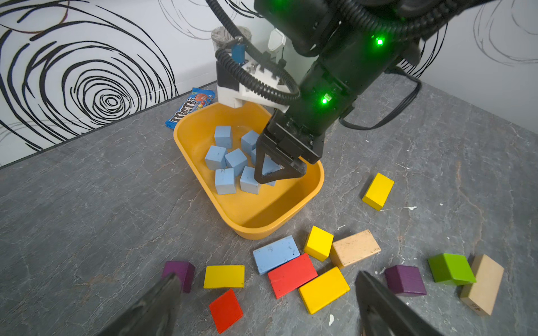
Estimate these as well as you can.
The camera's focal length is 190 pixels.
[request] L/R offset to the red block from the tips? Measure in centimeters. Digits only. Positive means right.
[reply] 3.2
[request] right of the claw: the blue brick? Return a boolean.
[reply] True
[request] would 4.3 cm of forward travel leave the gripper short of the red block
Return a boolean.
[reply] True
